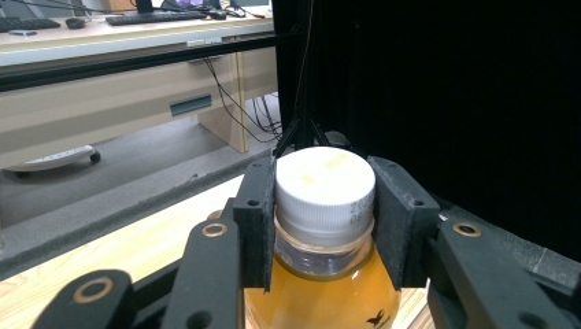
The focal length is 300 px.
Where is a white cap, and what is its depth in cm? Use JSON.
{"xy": [325, 176], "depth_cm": 8.9}
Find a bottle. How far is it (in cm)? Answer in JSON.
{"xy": [333, 292], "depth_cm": 8.5}
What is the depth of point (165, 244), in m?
0.44
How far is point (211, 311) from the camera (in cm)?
4.7
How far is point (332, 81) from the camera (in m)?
1.53
